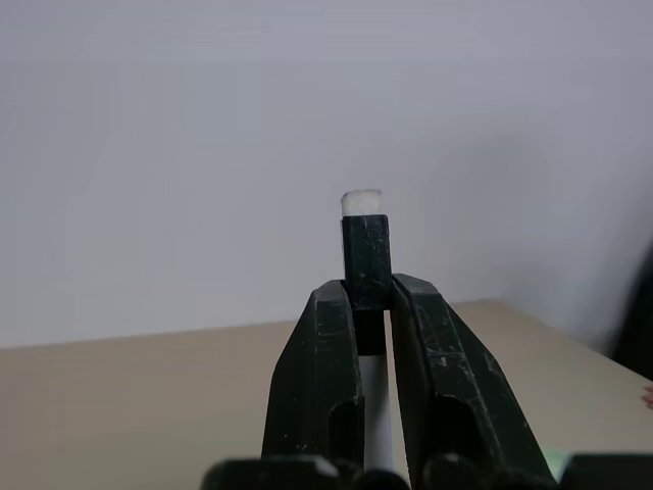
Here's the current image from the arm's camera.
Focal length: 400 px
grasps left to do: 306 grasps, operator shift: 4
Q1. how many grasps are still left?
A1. 306 grasps

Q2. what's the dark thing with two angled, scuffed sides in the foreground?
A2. the gripper's fingers

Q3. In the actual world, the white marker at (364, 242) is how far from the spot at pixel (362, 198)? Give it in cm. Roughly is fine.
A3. 1

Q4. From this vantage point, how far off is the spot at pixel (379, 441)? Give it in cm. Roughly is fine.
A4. 10

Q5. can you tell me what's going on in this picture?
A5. a black two-fingered gripper is holding a slim white and black object upright over a tan surface, with a plain pale wall behind.

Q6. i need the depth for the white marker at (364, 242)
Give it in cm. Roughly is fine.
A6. 10

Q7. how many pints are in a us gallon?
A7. 8 pints

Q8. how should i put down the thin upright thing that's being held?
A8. lower it gently, then open slowly

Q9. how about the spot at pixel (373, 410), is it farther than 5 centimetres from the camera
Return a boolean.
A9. true

